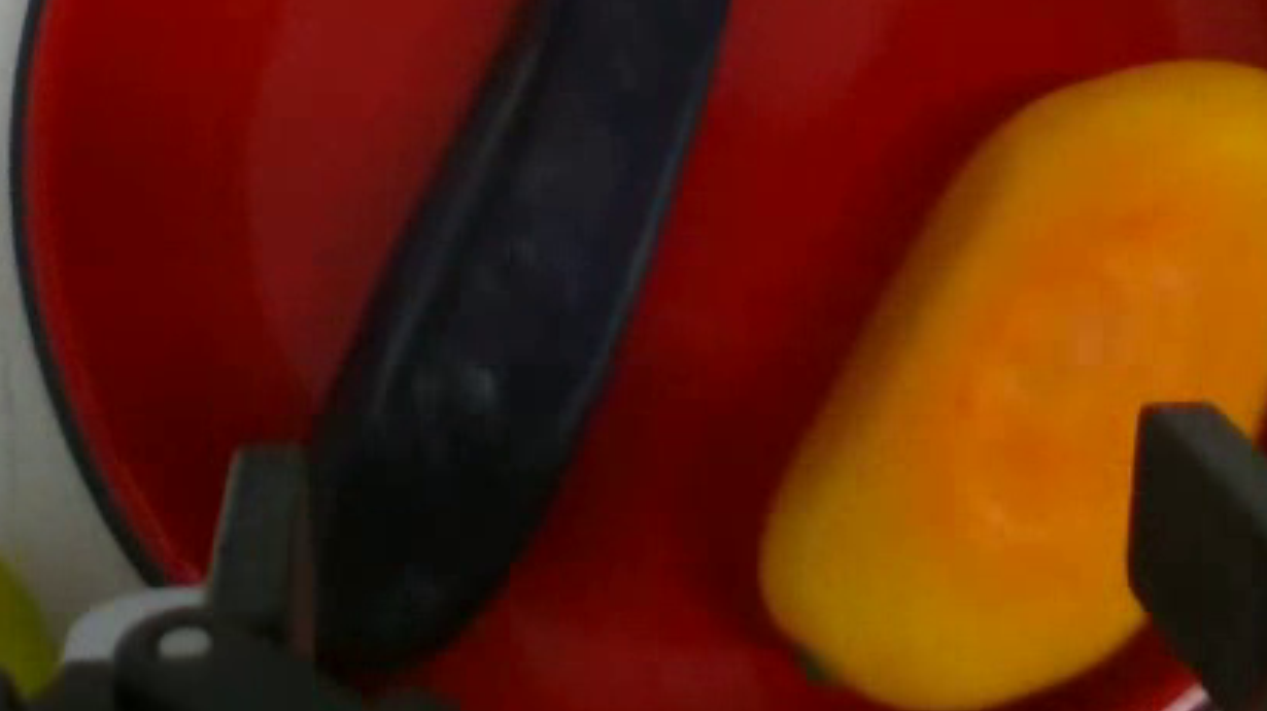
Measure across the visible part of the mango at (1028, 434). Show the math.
Real size ≈ 11.5 cm
Endpoints: (873, 700), (1242, 67)
Size in the image = sqrt((1242 - 873)^2 + (700 - 67)^2) = 733 px
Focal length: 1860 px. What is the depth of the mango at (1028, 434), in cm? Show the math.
Depth = focal length * real size / size in the image = 1860 * 11.5 / 733 = 29.2 cm
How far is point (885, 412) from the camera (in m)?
0.29
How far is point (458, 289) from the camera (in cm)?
28.9
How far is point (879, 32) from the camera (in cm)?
33.8
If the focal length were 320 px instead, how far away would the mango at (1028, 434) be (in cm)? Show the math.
Depth = focal length * real size / size in the image = 320 * 11.5 / 733 = 5.0 cm
